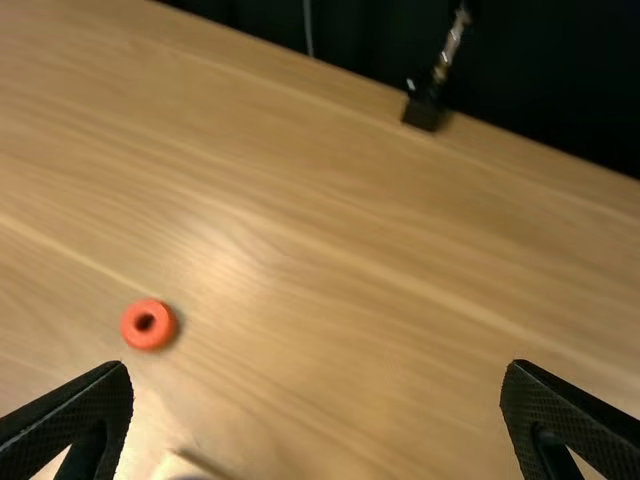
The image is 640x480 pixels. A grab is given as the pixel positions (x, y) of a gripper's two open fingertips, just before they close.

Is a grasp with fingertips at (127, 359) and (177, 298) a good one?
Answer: Yes

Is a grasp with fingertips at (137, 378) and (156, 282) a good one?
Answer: Yes

